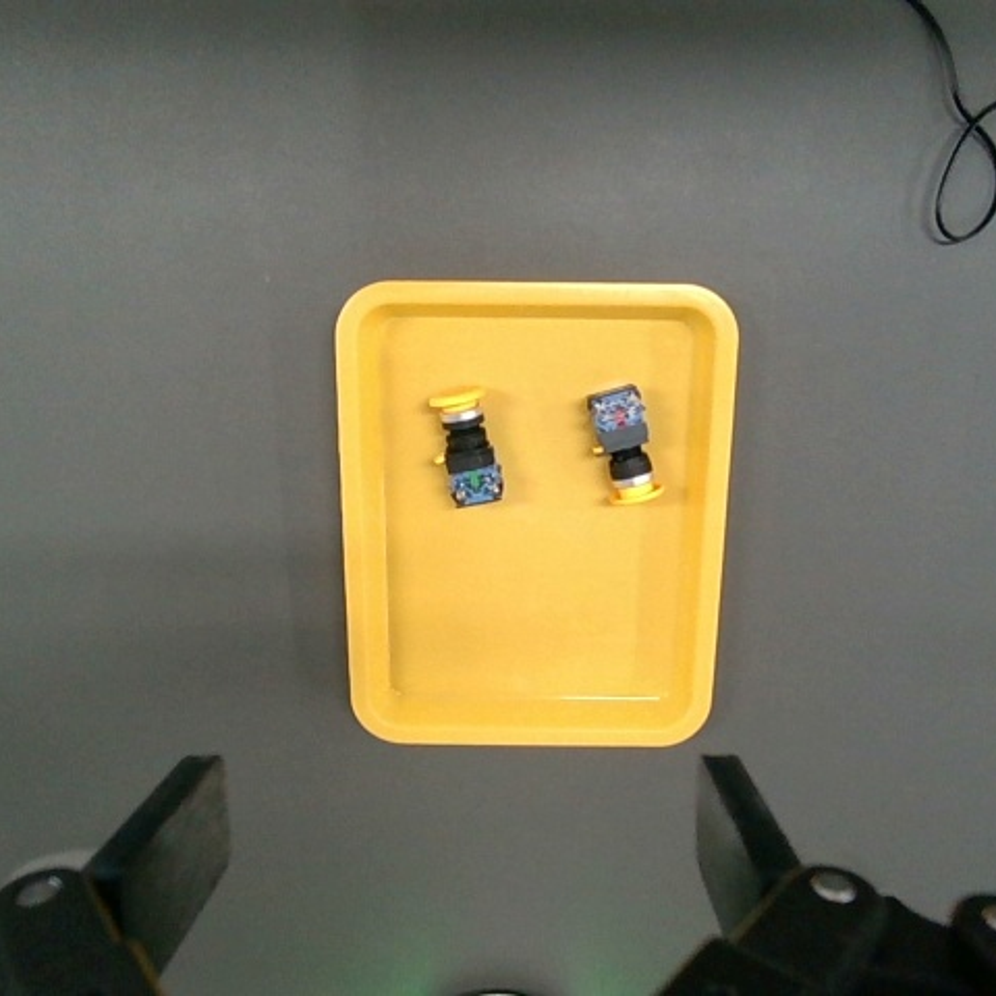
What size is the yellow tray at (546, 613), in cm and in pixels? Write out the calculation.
Physical size ≈ 33.4 cm
Edge pixels: (536, 285), (536, 743)
Size in the image = 743 - 285 = 458 px
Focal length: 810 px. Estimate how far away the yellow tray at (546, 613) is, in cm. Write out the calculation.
Distance = focal length · physical size / size in the image = 810 · 33.4 / 458 = 59.1 cm
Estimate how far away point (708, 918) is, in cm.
66.5
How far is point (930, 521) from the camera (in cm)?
58.0
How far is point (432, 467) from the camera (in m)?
0.578
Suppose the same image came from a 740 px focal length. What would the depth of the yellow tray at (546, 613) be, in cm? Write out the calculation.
Distance = focal length · physical size / size in the image = 740 · 33.4 / 458 = 54.0 cm
